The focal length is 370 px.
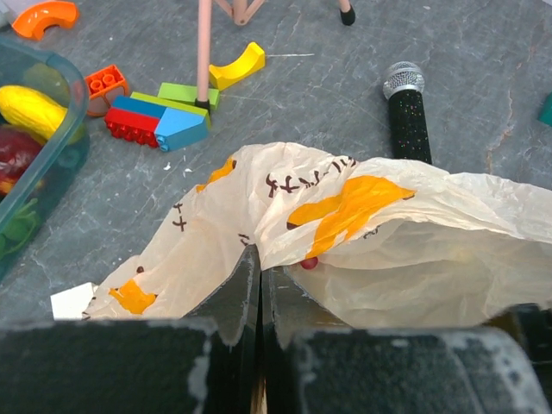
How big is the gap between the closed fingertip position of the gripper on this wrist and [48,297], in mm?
324

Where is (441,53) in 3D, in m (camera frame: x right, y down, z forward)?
(0.230, -0.213, 0.524)

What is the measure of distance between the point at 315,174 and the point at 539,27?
0.599 meters

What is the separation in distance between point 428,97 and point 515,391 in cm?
52.0

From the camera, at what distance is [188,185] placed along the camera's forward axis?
0.427 m

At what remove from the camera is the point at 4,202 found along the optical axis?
318 mm

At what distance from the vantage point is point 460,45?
532 mm

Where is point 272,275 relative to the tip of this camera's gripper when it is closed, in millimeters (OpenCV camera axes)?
(4, 1, -39)

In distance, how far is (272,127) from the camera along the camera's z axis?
464 millimetres

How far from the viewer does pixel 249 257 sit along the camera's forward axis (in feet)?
0.416

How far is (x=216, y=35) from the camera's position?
1.726 ft

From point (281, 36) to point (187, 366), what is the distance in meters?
0.560

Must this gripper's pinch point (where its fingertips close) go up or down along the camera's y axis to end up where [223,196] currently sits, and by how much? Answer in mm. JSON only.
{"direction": "up", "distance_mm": 24}

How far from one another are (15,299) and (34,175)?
0.447ft

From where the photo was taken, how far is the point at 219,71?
18.94 inches

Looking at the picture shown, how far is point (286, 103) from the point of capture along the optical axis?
48.0 centimetres

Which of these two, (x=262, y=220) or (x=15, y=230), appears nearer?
(x=262, y=220)

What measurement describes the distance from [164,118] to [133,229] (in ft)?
0.432

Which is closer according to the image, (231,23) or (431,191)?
(431,191)

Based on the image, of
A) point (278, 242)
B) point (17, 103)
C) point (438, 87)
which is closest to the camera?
point (278, 242)

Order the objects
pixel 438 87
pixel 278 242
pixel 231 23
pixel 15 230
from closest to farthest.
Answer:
pixel 278 242
pixel 15 230
pixel 438 87
pixel 231 23

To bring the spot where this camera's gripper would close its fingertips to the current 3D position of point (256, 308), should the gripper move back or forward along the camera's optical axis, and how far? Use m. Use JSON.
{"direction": "back", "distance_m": 0.057}

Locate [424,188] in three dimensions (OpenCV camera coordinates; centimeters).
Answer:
(5.9, -0.7, 15.0)

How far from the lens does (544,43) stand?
53.7 cm

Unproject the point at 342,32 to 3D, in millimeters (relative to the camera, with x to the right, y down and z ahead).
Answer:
(95, -250, 536)

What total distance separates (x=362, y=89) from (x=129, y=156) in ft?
1.009

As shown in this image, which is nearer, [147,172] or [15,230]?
[15,230]
